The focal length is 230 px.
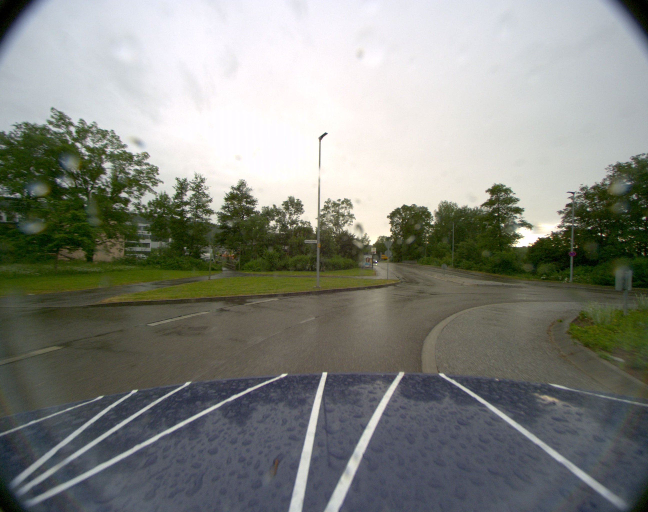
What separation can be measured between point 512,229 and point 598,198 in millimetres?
7640

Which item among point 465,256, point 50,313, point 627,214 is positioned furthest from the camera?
point 465,256

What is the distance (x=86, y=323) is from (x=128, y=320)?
3.29ft

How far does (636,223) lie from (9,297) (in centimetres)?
4016

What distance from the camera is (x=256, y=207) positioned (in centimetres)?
4237

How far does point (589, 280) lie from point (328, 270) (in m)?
25.5

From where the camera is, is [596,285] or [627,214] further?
[627,214]

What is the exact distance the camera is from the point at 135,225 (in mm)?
24046

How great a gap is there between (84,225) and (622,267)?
3946cm

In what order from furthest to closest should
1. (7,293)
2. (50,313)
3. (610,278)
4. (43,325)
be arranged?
(610,278) → (7,293) → (50,313) → (43,325)

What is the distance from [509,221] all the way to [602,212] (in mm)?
9673

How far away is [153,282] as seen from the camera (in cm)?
1629

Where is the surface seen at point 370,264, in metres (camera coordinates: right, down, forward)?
(6.48, 0.81, 32.84)

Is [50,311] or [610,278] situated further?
[610,278]

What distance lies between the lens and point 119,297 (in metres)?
10.4

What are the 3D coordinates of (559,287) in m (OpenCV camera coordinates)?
(19.96, 2.44, 19.37)

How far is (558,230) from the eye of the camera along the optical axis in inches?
950

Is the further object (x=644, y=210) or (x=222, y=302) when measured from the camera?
(x=644, y=210)

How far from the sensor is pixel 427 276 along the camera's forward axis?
27.4 m

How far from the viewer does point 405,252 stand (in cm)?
7775

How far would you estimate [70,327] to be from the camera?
594 cm

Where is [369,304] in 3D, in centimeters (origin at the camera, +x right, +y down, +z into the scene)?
(183, 188, 935)

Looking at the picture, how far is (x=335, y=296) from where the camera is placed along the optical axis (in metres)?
11.7
